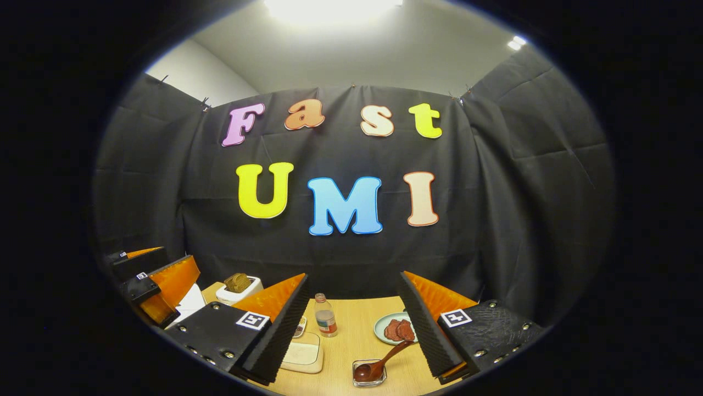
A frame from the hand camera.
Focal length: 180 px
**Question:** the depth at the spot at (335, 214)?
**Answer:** Approximately 0.823 metres.

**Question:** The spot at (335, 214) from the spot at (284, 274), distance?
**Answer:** Approximately 0.441 metres.

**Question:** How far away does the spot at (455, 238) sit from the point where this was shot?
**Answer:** Approximately 0.797 metres.

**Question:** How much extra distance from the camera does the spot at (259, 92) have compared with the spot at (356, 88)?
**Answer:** Approximately 0.848 metres.

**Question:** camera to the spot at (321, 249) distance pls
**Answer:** Approximately 0.803 metres.

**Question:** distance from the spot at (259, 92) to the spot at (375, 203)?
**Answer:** Approximately 2.547 metres.

